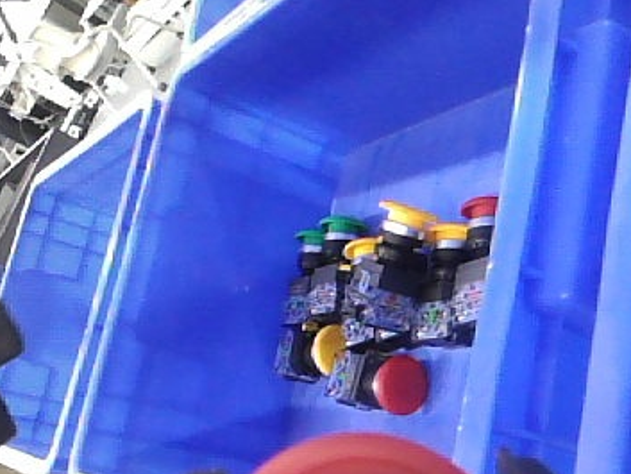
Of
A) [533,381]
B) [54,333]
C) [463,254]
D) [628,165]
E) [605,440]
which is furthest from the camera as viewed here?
[54,333]

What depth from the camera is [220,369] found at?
678 mm

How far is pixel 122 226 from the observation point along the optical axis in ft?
2.31

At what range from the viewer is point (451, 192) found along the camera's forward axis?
1.948 feet

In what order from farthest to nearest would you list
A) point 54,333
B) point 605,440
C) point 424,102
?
point 54,333, point 424,102, point 605,440

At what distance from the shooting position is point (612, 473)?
22.1 cm

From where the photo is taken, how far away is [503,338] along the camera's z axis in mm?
282

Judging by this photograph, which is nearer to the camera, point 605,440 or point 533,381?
point 605,440

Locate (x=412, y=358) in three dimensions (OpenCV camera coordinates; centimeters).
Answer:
(6.3, 7.9, 56.2)

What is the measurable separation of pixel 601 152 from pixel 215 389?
0.44 m

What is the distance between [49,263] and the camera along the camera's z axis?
1063mm

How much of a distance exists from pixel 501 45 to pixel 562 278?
0.28m

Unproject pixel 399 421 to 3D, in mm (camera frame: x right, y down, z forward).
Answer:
(56, 122, 572)

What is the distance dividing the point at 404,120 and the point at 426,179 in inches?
2.30

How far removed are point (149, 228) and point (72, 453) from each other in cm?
17.3

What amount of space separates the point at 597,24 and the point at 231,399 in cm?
45.2

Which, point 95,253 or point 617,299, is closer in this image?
point 617,299

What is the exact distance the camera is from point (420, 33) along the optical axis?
54.4 centimetres

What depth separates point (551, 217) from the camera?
0.957 ft

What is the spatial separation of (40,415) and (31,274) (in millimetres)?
166

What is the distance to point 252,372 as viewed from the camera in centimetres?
68.9

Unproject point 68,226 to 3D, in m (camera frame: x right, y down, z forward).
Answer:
(-0.297, -0.012, 1.077)

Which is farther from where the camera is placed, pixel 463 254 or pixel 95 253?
pixel 95 253
